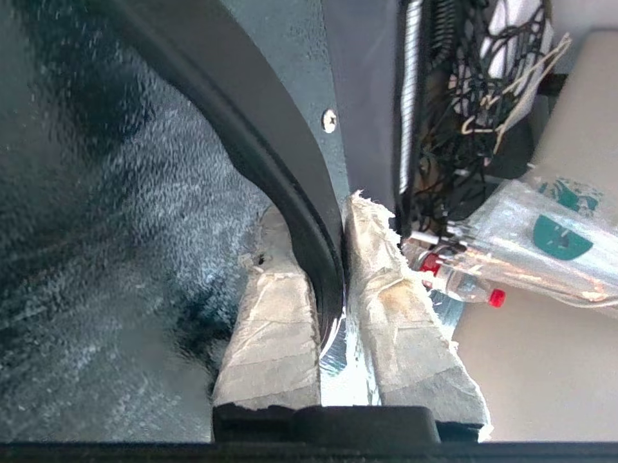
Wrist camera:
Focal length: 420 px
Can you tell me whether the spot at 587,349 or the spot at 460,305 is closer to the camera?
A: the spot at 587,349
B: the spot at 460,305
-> A
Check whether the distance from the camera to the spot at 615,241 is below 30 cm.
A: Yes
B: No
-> B
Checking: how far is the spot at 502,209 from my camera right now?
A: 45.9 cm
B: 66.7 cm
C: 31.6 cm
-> B
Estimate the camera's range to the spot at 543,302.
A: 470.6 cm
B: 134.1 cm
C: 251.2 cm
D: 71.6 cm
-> D
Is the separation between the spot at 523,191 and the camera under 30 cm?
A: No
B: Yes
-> A
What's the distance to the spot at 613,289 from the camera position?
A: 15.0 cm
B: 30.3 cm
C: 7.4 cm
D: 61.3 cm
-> D
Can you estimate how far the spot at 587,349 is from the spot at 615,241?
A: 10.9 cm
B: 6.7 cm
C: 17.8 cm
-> C
